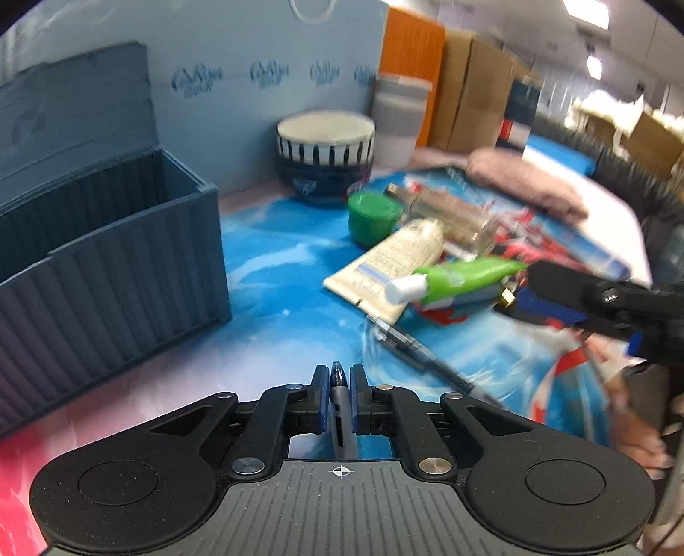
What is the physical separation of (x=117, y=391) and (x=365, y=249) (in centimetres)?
23.1

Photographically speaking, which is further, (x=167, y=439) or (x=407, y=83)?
(x=407, y=83)

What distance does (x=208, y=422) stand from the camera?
75 mm

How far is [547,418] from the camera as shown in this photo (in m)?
0.17

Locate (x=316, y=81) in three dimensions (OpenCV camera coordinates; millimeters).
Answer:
(-34, -273, 340)

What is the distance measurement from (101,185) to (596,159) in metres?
1.95

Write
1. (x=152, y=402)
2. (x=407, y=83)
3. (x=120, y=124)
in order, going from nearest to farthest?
1. (x=152, y=402)
2. (x=120, y=124)
3. (x=407, y=83)

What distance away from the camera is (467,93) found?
0.54 m

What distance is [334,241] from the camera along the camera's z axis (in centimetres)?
29.4

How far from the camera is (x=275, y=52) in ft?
0.89

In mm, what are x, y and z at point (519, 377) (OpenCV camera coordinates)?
(127, 59, 200)

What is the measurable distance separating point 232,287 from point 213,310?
0.114 ft

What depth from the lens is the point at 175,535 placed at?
0.04 meters

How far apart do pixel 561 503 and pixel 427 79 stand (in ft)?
2.27

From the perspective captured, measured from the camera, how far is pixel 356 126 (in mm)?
332

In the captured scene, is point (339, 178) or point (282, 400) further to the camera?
point (339, 178)

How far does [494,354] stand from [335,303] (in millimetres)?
125

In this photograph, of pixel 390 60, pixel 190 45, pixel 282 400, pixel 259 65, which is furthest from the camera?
pixel 390 60

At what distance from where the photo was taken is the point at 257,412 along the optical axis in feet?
0.27

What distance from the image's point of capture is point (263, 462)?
0.06 m

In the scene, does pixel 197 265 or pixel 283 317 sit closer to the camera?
pixel 197 265

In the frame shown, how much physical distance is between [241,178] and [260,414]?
0.33 meters

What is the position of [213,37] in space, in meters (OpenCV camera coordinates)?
(-0.124, -0.246, 0.210)
